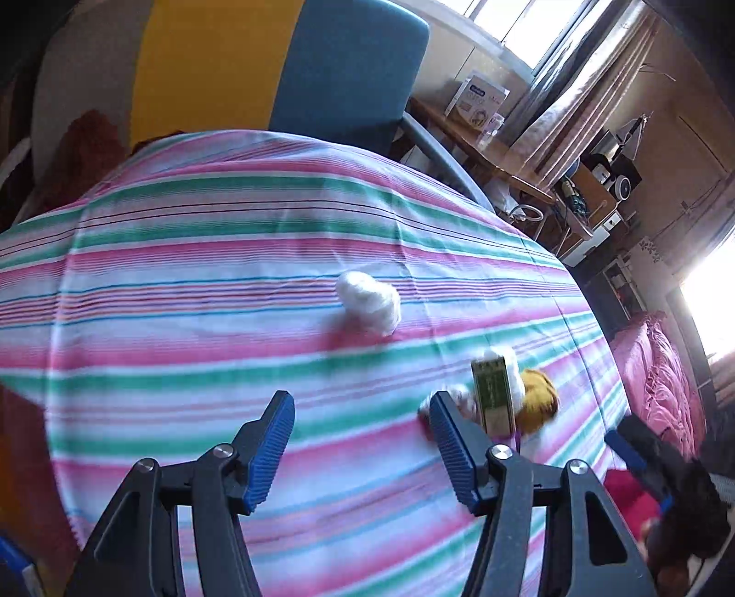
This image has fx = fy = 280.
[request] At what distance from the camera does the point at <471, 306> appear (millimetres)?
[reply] 305 mm
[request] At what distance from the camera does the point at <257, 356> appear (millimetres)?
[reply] 189 mm
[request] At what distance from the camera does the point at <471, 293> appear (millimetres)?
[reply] 316 mm
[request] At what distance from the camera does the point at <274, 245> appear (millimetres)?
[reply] 234 mm
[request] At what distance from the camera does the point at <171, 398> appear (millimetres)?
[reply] 149 mm
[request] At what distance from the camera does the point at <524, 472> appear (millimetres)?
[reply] 62 mm
